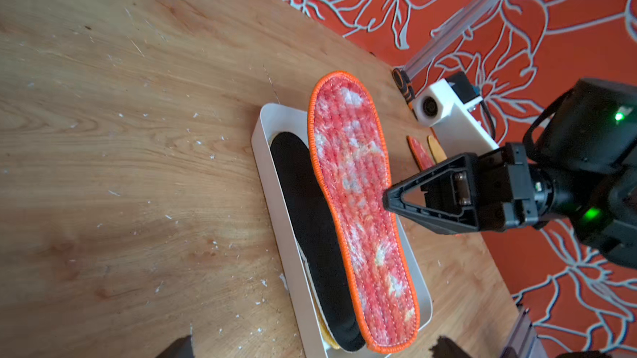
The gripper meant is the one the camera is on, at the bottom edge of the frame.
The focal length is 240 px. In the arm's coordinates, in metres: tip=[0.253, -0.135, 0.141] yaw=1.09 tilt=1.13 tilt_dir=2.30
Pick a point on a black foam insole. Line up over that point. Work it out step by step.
Black foam insole: at (290, 151)
Where the gripper would land: (211, 357)
Gap right in the image ≈ 0.044 m
Gap up in the image ≈ 0.197 m
Image right, in the arm's axes = (cos(yaw), sin(yaw)) = (cos(1.09), sin(1.09)) = (0.462, 0.887)
Image up, in the arm's axes = (-sin(yaw), cos(yaw)) = (-0.887, 0.462)
Move = gap right × image right + gap up × image up = 0.044 × (0.462, 0.887) + 0.197 × (-0.887, 0.462) = (-0.154, 0.130) m
Goal = tip + move = (0.253, -0.135) + (-0.154, 0.130) = (0.099, -0.005) m
Distance to move = √((-0.154)² + 0.130²) = 0.202 m
Lined up already (within 0.02 m)? 0.202 ≥ 0.02, so no
